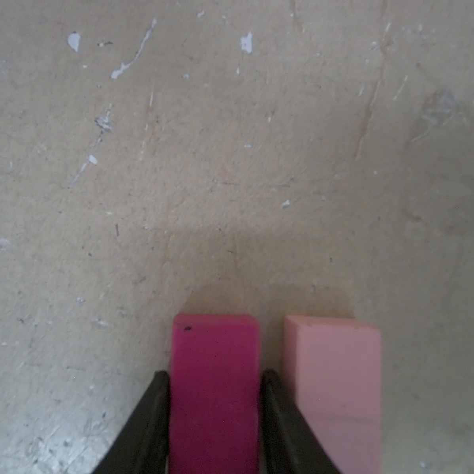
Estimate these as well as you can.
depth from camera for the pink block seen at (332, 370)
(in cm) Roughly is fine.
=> 9 cm
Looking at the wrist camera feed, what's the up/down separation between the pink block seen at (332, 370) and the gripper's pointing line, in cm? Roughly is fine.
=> Up by 1 cm
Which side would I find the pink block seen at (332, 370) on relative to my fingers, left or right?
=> Right
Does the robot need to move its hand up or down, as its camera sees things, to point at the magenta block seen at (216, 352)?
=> Up
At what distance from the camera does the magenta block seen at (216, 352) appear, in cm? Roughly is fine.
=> 9 cm
